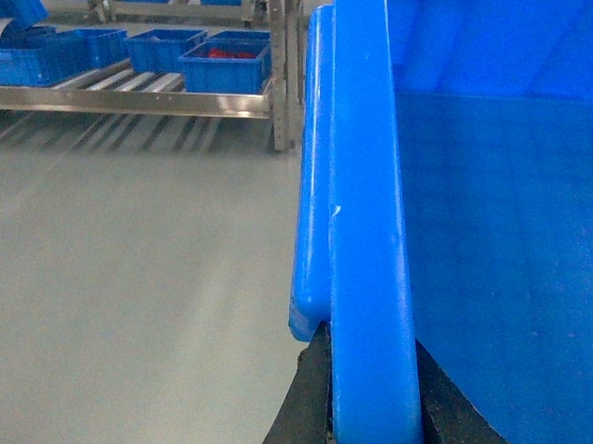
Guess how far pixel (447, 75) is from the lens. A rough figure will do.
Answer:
That's 0.30 metres.
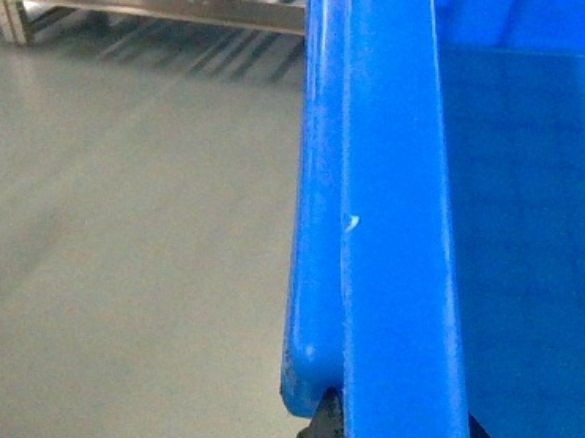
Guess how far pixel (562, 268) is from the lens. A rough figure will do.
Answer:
That's 0.26 metres.
